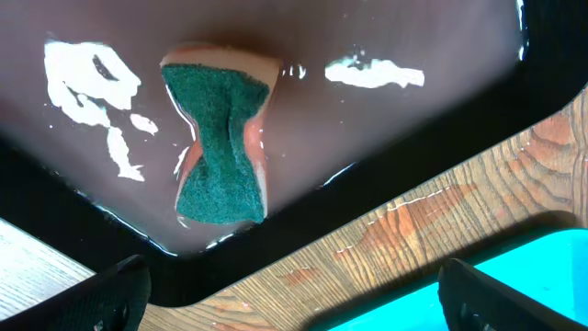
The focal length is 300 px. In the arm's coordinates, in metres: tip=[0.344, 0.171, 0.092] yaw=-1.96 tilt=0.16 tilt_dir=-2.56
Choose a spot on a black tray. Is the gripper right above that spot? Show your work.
Black tray: at (43, 207)
Spot straight below the gripper: (273, 141)
Gap right in the picture ≈ -0.124 m
Gap up in the picture ≈ -0.024 m
Picture right, in the arm's axes = (cos(yaw), sin(yaw)) = (cos(-1.96), sin(-1.96)) = (-0.379, -0.925)
Picture up, in the arm's axes = (-sin(yaw), cos(yaw)) = (0.925, -0.379)
Move = gap right × picture right + gap up × picture up = -0.124 × (-0.379, -0.925) + (-0.024) × (0.925, -0.379) = (0.025, 0.124) m
New position = tip + move = (0.344, 0.171) + (0.025, 0.124) = (0.369, 0.295) m
Length of the move = √(0.025² + 0.124²) = 0.126 m
Lined up (within 0.02 m)? 0.126 ≥ 0.02, so no
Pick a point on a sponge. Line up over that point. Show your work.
Sponge: at (219, 95)
Spot straight below the gripper: (273, 141)
Gap right in the picture ≈ -0.024 m
Gap up in the picture ≈ 0.039 m
Picture right, in the arm's axes = (cos(yaw), sin(yaw)) = (cos(-1.96), sin(-1.96)) = (-0.379, -0.925)
Picture up, in the arm's axes = (-sin(yaw), cos(yaw)) = (0.925, -0.379)
Move = gap right × picture right + gap up × picture up = -0.024 × (-0.379, -0.925) + 0.039 × (0.925, -0.379) = (0.045, 0.007) m
New position = tip + move = (0.344, 0.171) + (0.045, 0.007) = (0.389, 0.178) m
Length of the move = √(0.045² + 0.007²) = 0.046 m
Already lined up (within 0.02 m)? 0.046 ≥ 0.02, so no
